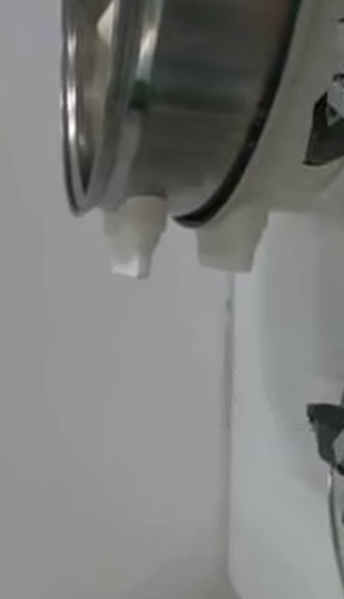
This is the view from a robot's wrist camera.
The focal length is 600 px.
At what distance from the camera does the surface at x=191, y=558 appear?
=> 0.734 m
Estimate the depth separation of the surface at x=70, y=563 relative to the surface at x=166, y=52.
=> 0.449 m
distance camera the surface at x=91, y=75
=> 0.468 m
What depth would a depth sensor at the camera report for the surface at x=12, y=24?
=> 0.664 m
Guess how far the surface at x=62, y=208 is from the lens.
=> 0.684 m
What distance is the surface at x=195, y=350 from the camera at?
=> 0.728 m
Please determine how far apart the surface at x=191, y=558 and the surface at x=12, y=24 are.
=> 0.655 m
